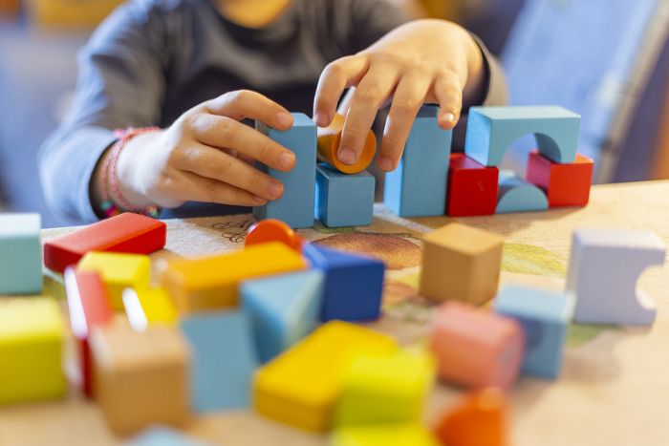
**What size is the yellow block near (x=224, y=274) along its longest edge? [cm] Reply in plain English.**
It measures roughly 5.3 cm.

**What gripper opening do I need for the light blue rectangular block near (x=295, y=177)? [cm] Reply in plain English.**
3.0 cm

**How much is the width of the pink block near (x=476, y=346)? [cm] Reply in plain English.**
That'd be about 2.9 cm.

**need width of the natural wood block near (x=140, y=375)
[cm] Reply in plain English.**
About 3.5 cm.

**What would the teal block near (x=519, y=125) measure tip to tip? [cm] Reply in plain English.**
Somewhere around 6.0 cm.

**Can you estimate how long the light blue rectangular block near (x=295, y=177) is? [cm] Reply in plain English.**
I make the light blue rectangular block near (x=295, y=177) about 5.7 cm.

